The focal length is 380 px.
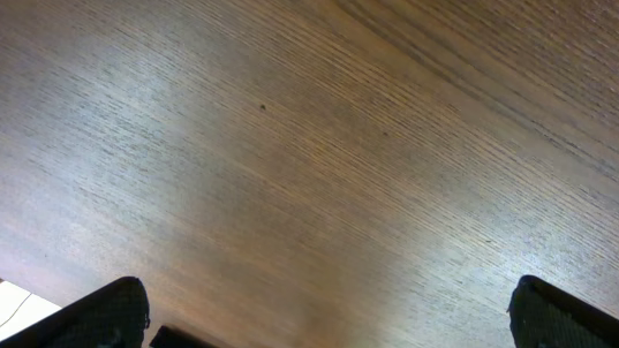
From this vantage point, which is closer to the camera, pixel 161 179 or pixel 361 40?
pixel 361 40

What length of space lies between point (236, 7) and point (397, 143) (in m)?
0.103

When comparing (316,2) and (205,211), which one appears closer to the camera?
(316,2)

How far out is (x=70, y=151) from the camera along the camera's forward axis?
260mm

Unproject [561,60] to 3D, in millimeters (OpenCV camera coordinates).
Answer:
(108, -48, 150)

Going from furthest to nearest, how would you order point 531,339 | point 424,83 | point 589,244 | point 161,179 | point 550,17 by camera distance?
point 161,179 > point 589,244 > point 424,83 > point 550,17 > point 531,339

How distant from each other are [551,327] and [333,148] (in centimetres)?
14.2

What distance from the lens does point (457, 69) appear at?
0.164 meters

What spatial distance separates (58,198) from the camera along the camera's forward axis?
29.3 centimetres

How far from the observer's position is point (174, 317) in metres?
0.345

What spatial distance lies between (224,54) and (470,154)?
0.135 metres

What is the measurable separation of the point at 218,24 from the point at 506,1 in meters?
0.130

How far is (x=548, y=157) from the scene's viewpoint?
17.5cm

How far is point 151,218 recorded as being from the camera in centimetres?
27.7

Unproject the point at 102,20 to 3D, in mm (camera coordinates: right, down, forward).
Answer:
(-108, -81, 199)

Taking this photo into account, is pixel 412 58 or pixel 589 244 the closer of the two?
pixel 412 58

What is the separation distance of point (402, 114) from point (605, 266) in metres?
0.147

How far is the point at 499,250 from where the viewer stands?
8.41 inches

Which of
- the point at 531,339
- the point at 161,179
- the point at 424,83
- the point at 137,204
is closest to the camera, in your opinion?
the point at 531,339

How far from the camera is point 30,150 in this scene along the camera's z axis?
0.270 m

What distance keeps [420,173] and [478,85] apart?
0.055m

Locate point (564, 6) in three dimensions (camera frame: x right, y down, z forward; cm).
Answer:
(10.1, -6.7, 13.9)

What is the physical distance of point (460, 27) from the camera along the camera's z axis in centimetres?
15.4
